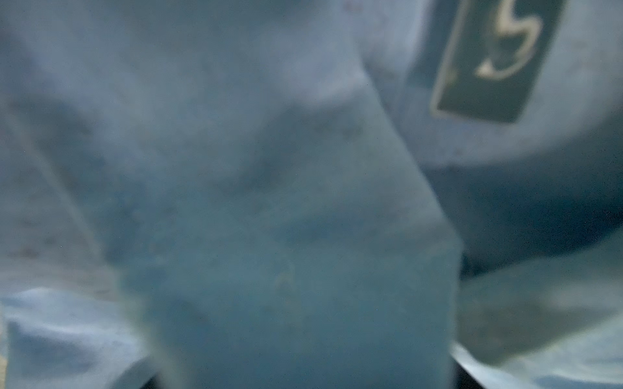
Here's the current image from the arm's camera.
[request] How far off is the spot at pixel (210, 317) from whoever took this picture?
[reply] 82 millimetres
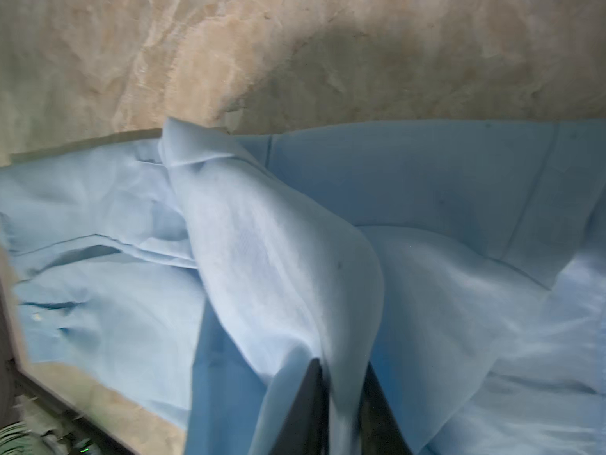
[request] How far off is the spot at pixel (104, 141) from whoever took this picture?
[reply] 291 millimetres
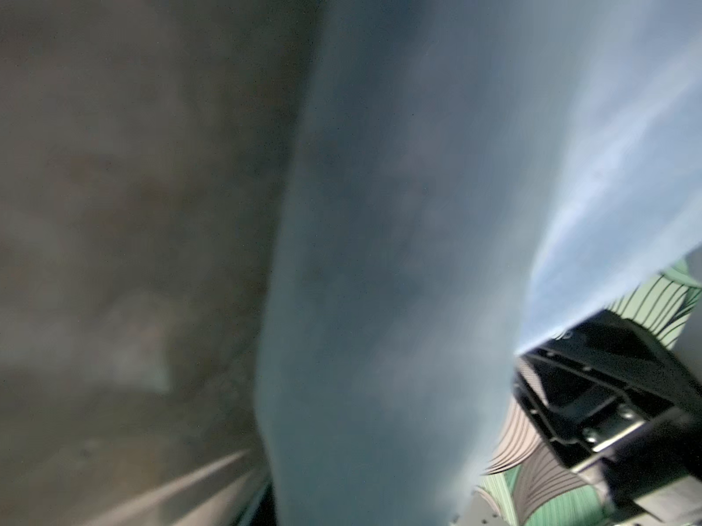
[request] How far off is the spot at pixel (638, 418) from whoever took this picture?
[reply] 145 millimetres
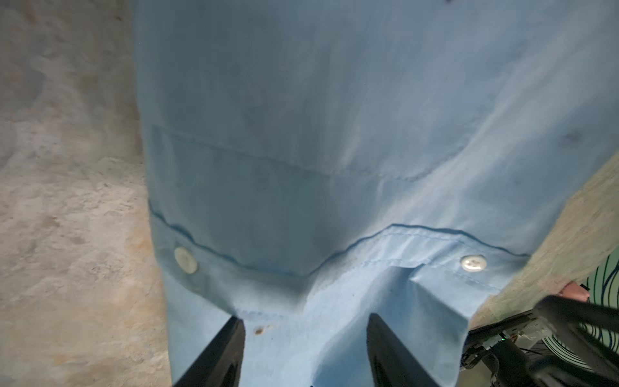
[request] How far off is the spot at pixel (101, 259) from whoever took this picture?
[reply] 121 millimetres
